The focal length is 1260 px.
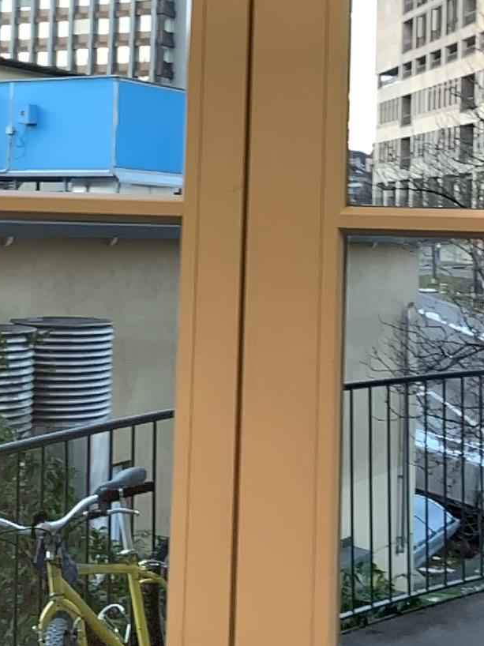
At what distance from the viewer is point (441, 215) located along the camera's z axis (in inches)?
50.2

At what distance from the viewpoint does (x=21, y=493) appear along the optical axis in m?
2.84

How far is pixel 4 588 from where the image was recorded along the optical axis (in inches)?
109

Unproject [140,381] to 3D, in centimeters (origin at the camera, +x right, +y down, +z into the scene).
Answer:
(-28, 16, 359)

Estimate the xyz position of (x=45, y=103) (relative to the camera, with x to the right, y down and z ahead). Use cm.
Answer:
(-45, -49, 282)

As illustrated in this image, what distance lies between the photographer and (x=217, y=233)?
4.31 ft

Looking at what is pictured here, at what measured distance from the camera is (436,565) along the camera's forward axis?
277 centimetres

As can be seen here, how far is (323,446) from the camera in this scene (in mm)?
1333

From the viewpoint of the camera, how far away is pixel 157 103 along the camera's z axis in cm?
343

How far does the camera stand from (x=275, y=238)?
1.31 m

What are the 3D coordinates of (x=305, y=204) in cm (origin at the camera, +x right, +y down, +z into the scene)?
(7, -12, 130)

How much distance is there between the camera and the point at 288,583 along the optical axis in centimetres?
133
